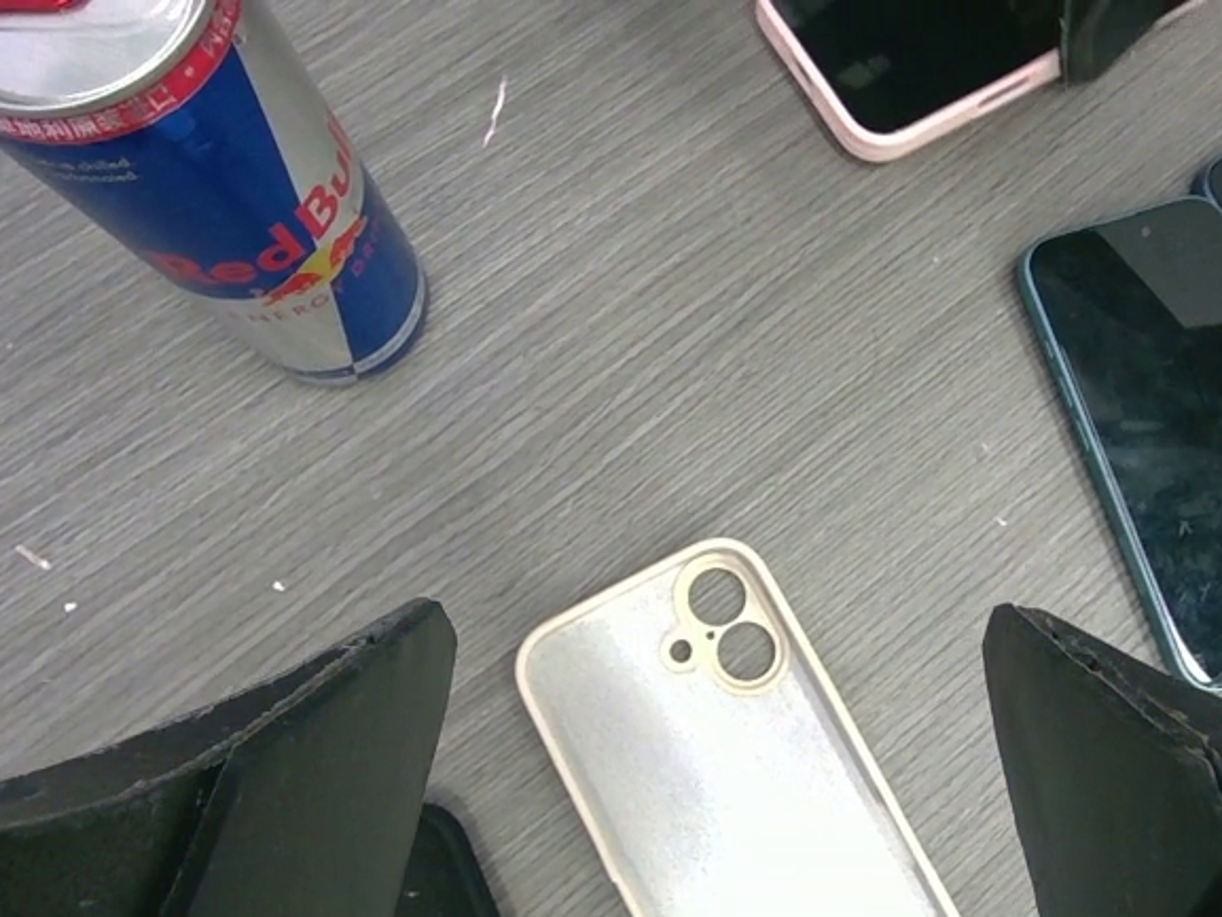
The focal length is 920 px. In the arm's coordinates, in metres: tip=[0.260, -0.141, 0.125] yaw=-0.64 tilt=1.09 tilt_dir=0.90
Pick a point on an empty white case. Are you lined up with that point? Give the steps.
Empty white case: pixel (763, 826)
Going straight down, the gripper lands at: (711, 663)
Offset right in the image: about 0.015 m
Offset up in the image: about -0.045 m
Image right, in the arm's axes = (cos(yaw), sin(yaw)) = (cos(-0.64), sin(-0.64)) = (0.802, -0.597)
Image up, in the arm's axes = (-sin(yaw), cos(yaw)) = (0.597, 0.802)
Move = offset right * image right + offset up * image up = 0.015 * (0.802, -0.597) + (-0.045) * (0.597, 0.802) = (-0.015, -0.045) m
Goal = tip + move = (0.260, -0.141) + (-0.015, -0.045) = (0.245, -0.186) m
Distance to move = sqrt((-0.015)^2 + (-0.045)^2) = 0.047 m
Lined up (within 0.02 m)? 0.047 >= 0.02, so no
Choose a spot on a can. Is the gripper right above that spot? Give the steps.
Can: pixel (234, 191)
Going straight down, the gripper lands at: (711, 663)
Offset right in the image: about -0.094 m
Offset up in the image: about 0.082 m
Image right, in the arm's axes = (cos(yaw), sin(yaw)) = (cos(-0.64), sin(-0.64)) = (0.802, -0.597)
Image up, in the arm's axes = (-sin(yaw), cos(yaw)) = (0.597, 0.802)
Move = offset right * image right + offset up * image up = -0.094 * (0.802, -0.597) + 0.082 * (0.597, 0.802) = (-0.026, 0.122) m
Goal = tip + move = (0.260, -0.141) + (-0.026, 0.122) = (0.234, -0.019) m
Distance to move = sqrt((-0.026)^2 + 0.122^2) = 0.125 m
Lined up (within 0.02 m)? 0.125 >= 0.02, so no
